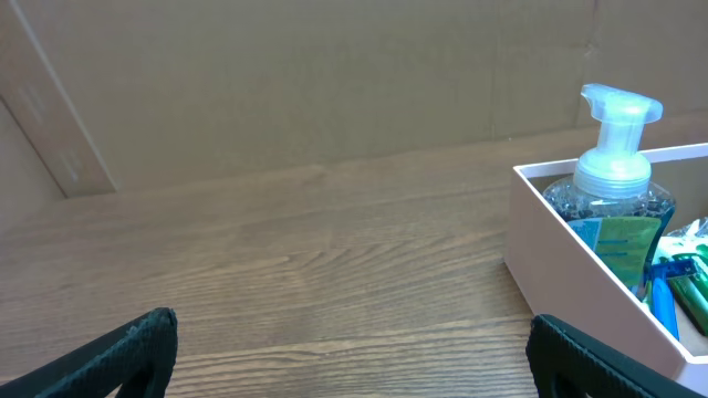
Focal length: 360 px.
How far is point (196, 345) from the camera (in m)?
0.31
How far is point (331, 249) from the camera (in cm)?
40.6
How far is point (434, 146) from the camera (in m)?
0.61
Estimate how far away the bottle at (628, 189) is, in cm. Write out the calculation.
Actual span ≈ 6.5 cm
Opposite edges: (575, 170), (674, 207)
Span in the image = √((674 - 575)² + (207 - 170)²) = 106 px
Depth = focal length × actual span / span in the image = 360 × 6.5 / 106 = 22.1 cm
